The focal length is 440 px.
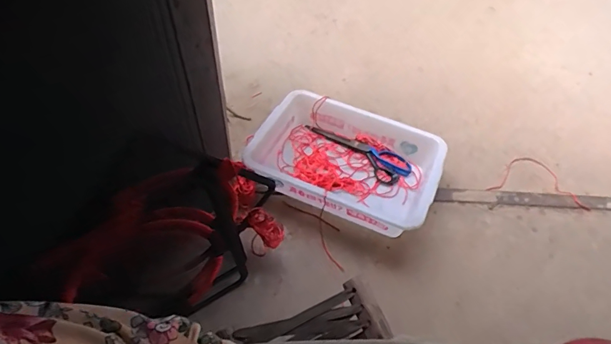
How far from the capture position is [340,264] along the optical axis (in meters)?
0.950

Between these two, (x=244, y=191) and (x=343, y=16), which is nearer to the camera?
(x=244, y=191)

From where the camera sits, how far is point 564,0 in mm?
1533

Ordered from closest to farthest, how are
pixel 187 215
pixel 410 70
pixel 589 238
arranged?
pixel 187 215 → pixel 589 238 → pixel 410 70

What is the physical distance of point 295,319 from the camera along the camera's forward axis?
64.3 cm

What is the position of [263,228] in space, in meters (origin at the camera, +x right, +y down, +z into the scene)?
(-0.082, 0.112, 0.862)

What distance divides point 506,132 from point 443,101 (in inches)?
7.42

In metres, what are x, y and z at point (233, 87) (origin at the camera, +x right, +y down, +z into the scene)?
(-0.201, -0.237, 1.222)

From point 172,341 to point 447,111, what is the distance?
1074mm

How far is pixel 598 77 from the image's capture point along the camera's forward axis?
4.411 ft

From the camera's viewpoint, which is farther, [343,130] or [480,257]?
[343,130]

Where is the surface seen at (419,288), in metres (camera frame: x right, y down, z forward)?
(0.247, 0.251, 0.945)

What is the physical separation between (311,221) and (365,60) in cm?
56.0

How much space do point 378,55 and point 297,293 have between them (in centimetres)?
77.5

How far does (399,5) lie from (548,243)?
925 millimetres

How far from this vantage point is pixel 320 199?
94.5 cm

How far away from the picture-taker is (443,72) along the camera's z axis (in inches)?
52.35

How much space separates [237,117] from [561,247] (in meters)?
0.851

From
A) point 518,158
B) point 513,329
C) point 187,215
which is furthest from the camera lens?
point 518,158

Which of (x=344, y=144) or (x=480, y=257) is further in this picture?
(x=344, y=144)

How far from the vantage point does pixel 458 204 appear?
3.353 feet

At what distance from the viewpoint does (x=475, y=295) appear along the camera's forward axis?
0.951m

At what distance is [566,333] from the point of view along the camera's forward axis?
911mm
